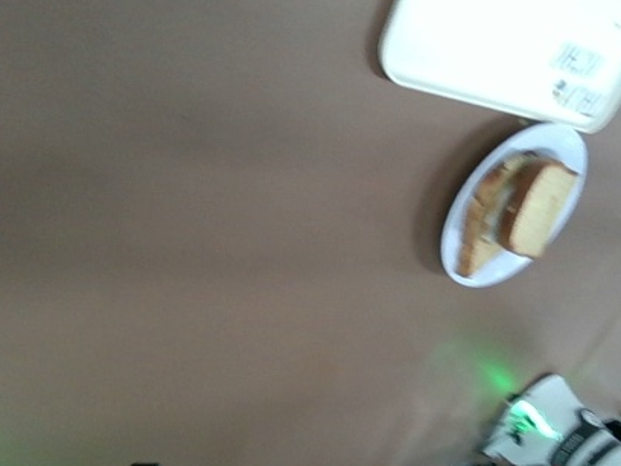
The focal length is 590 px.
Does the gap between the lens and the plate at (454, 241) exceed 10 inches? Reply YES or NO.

YES

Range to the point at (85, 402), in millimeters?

Maybe 558 millimeters.

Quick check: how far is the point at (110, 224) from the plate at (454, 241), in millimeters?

That's roughly 363 millimeters.

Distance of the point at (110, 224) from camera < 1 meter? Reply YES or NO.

YES

